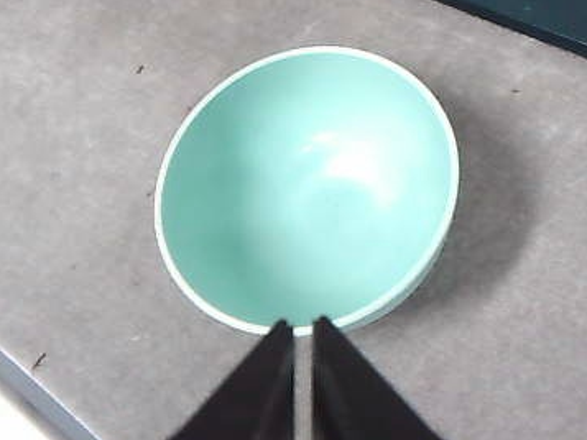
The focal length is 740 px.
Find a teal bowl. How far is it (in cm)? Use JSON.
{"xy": [306, 196], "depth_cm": 34.0}
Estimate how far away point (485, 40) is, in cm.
34.8
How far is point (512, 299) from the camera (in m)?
0.29
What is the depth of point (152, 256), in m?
0.35
